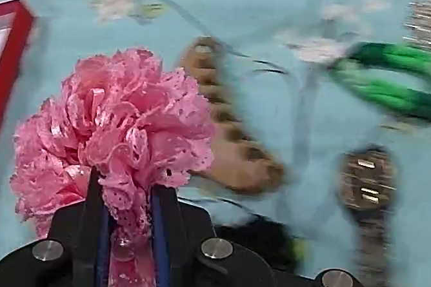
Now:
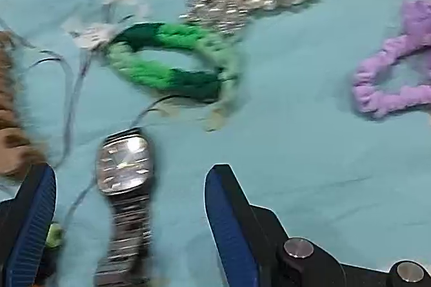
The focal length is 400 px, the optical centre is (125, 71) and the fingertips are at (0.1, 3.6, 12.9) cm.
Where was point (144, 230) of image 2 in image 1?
[388, 243]
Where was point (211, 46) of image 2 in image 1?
out of view
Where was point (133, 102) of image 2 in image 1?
[364, 118]
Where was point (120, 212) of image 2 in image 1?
[363, 225]
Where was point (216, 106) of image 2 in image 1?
out of view
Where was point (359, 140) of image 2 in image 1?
out of view
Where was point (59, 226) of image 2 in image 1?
[301, 238]
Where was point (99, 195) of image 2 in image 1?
[339, 208]
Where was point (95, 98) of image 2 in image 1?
[327, 113]
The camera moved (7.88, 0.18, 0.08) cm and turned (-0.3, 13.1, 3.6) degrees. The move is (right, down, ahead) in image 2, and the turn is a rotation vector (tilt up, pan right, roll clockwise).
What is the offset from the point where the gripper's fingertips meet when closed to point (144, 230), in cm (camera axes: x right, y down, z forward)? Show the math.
Same point in image 1: (388, 243)
Lens distortion: too large to triangulate
Estimated depth ~ 15.9 cm
Right of the camera ~ 0.8 cm
Down from the camera ~ 6.7 cm
From the fingertips = (right, down, depth) - fingertips = (0.8, 6.7, 15.9) - (0.1, 3.6, 12.9) = (0.7, 3.1, 3.0) cm
Is that point where the fingertips would close? no
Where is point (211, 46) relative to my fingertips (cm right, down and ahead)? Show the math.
Same point in image 1: out of view, so can't triangulate
Estimated depth ~ 18.9 cm
Right of the camera = (x - centre x) * depth / focal length = (211 - 125) * 18.9 / 400 = 4.1 cm
Down from the camera = (y - centre y) * depth / focal length = (46 - 71) * 18.9 / 400 = -1.2 cm
From the fingertips = (right, down, depth) - fingertips = (4.1, -1.2, 18.9) - (0.1, 3.6, 12.9) = (4.0, -4.8, 6.0) cm
Is that point where the fingertips would close? no
